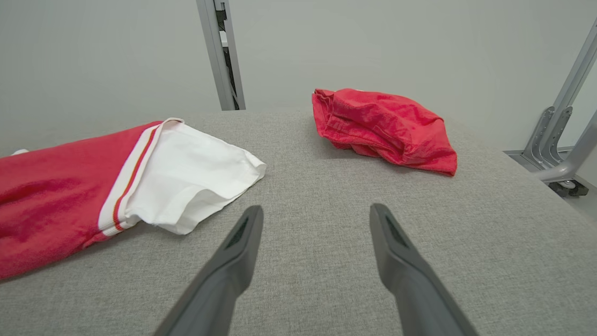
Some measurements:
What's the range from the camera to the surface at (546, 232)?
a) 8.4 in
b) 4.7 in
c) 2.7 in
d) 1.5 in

a) 8.4 in

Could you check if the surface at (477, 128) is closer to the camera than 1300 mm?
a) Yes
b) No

a) Yes

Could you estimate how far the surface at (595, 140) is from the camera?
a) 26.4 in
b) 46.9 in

a) 26.4 in

